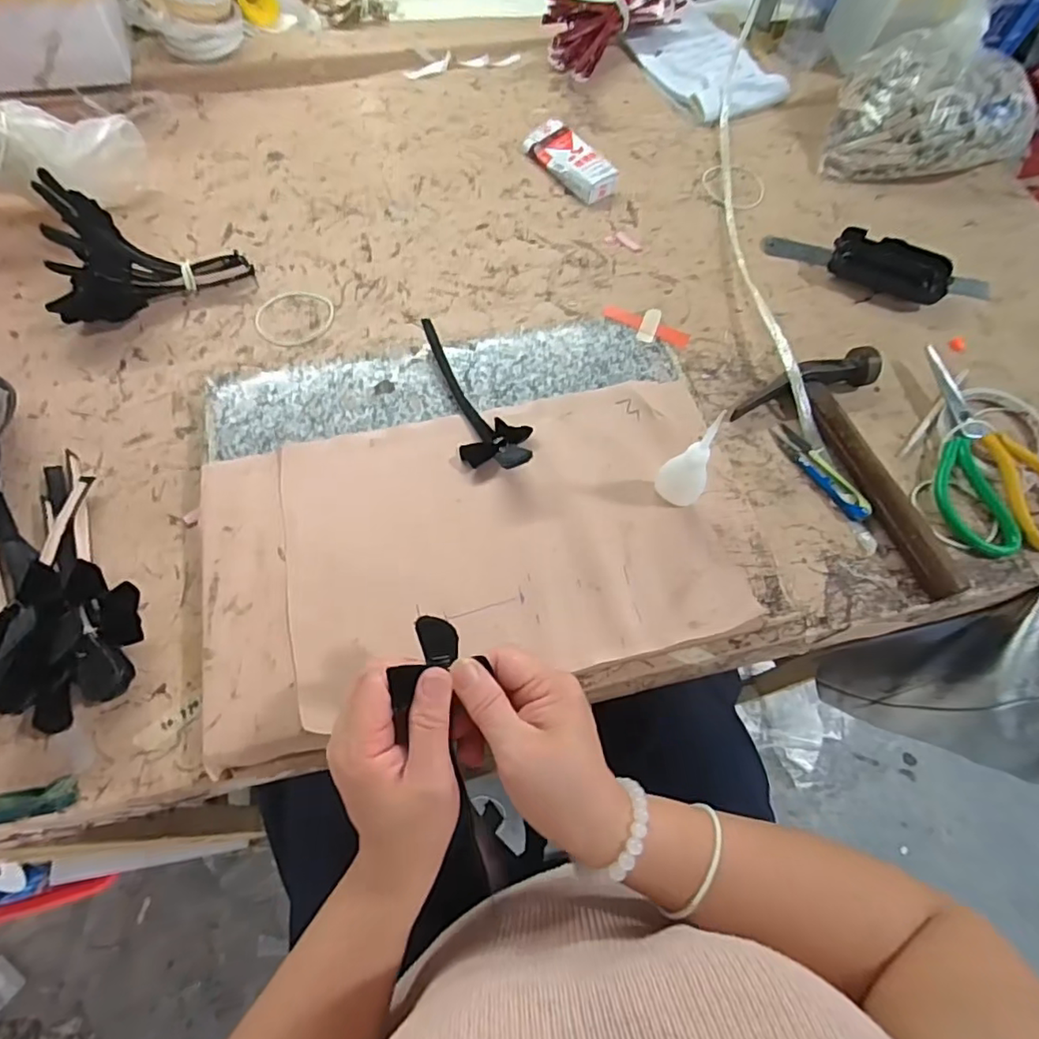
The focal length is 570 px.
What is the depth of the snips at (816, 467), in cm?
47.3
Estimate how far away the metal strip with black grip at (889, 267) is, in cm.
57.2
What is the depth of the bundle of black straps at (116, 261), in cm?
50.4
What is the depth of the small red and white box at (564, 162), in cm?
62.3
